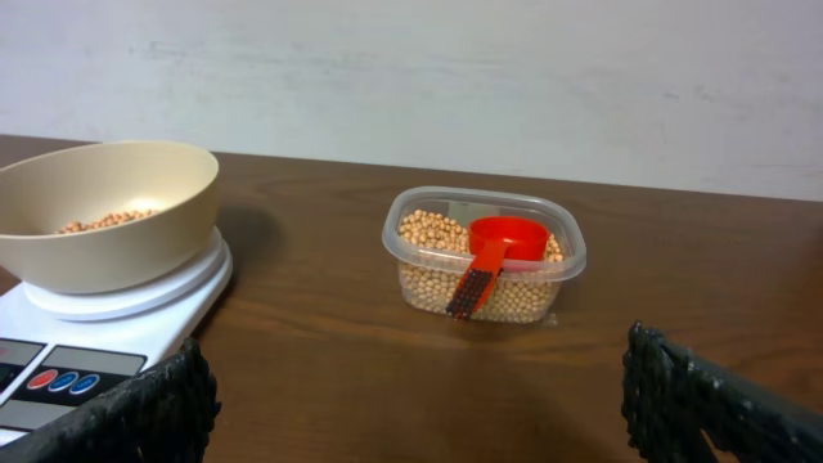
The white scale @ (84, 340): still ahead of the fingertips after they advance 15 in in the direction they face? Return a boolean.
false
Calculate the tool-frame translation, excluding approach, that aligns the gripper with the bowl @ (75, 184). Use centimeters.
29.2 cm to the left, then 4.3 cm down
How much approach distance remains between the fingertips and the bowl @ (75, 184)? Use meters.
0.270 m
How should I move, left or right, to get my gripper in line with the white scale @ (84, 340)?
left
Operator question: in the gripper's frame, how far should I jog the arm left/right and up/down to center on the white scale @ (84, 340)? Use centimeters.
22.4 cm to the left, then 11.6 cm down
